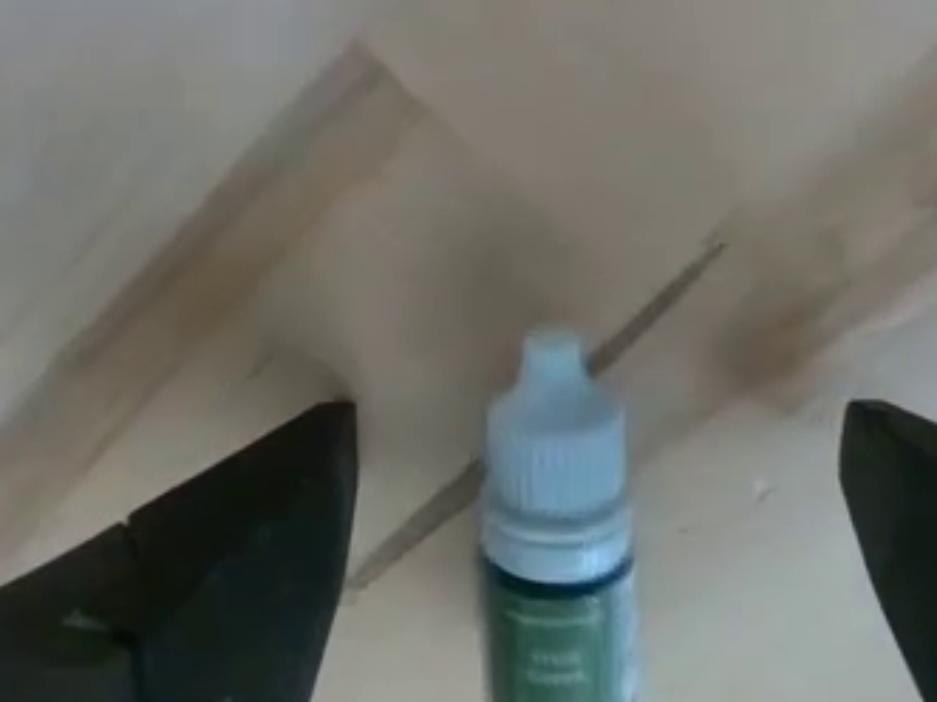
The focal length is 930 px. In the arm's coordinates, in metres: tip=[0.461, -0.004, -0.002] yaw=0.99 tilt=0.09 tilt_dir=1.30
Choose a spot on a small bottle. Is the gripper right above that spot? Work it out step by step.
Small bottle: at (559, 607)
Going straight down, the gripper lands at: (622, 453)
Error right in the image ≈ -0.009 m
Error up in the image ≈ -0.013 m
Image right, in the arm's axes = (cos(yaw), sin(yaw)) = (cos(0.99), sin(0.99)) = (0.549, 0.836)
Image up, in the arm's axes = (-sin(yaw), cos(yaw)) = (-0.836, 0.549)
Move = error right · image right + error up · image up = -0.009 · (0.549, 0.836) + (-0.013) · (-0.836, 0.549) = (0.006, -0.015) m
New position = tip + move = (0.461, -0.004) + (0.006, -0.015) = (0.467, -0.019) m
Length of the move = √(0.006² + (-0.015)²) = 0.016 m
Lined up (within 0.02 m)? 0.016 < 0.02, so yes
